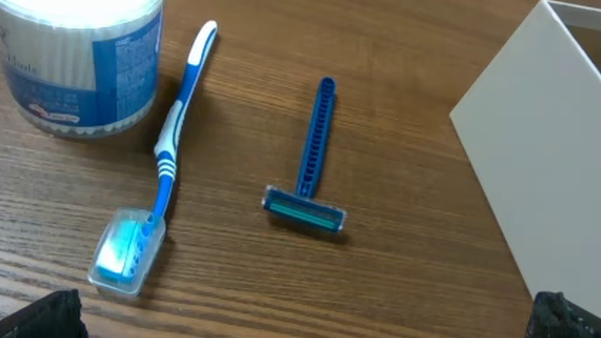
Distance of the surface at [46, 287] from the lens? Approx. 7.7 inches
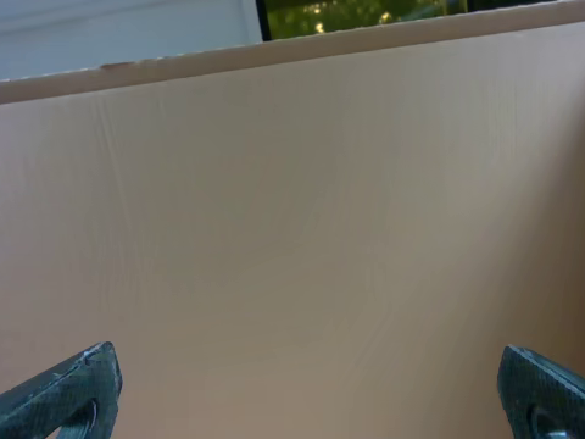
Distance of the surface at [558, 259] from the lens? Approx. 25.2 inches
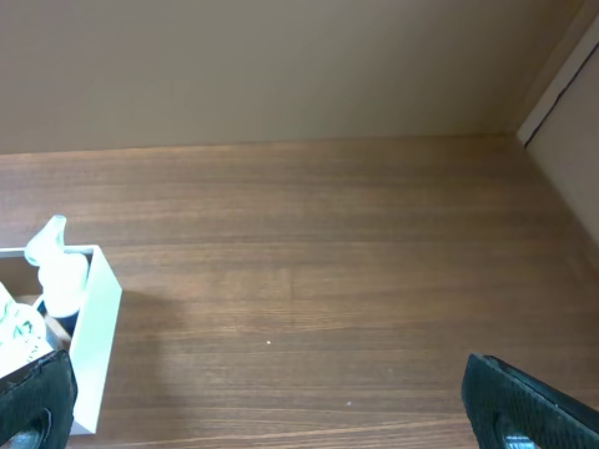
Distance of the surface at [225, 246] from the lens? Approx. 23.9 inches
